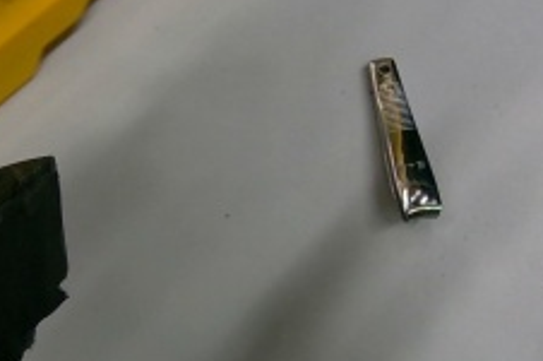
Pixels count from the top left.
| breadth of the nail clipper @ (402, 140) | 12mm. |
